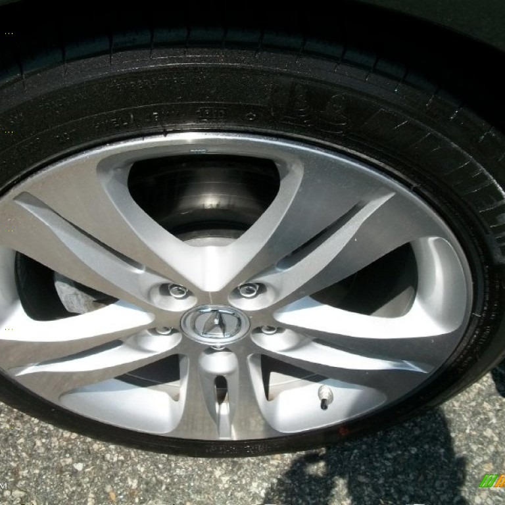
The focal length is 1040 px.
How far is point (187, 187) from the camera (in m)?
1.049
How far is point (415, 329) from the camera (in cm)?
103.4
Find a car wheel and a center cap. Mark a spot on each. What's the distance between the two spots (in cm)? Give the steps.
Car wheel: at (212, 242), depth ≈ 104.6 cm
Center cap: at (215, 325), depth ≈ 104.1 cm
Difference in the image plane ≈ 8.2 cm
Depth difference = 104.6 - 104.1 = 0.5 cm
Total distance = sqrt(difference in the image plane^2 + depth difference^2) = sqrt(8.2^2 + 0.5^2) = 8.2 cm
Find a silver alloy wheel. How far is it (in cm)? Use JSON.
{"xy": [216, 318], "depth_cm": 103.1}
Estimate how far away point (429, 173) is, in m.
0.901
